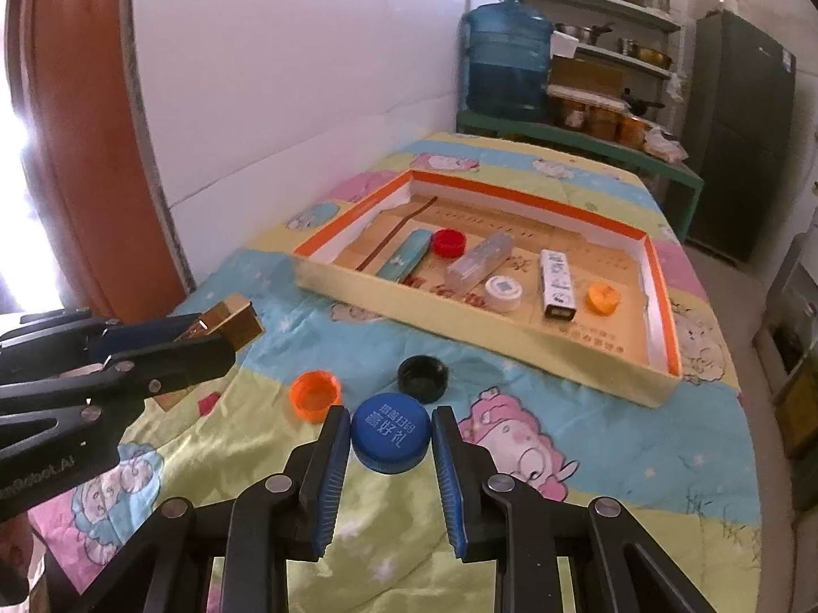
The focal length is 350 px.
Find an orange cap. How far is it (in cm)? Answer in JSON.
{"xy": [315, 391], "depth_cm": 20.6}
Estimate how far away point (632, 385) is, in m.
0.187
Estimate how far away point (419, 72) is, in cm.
61.2
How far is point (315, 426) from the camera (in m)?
0.193
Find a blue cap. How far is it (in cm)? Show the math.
Location: (391, 429)
Endpoints: (390, 392), (390, 474)
Apparent size = 474 - 392 = 82 px
Real size ≈ 3.0 cm
Distance = focal length × real size / apparent size = 350 × 3.0 / 82 = 12.8 cm
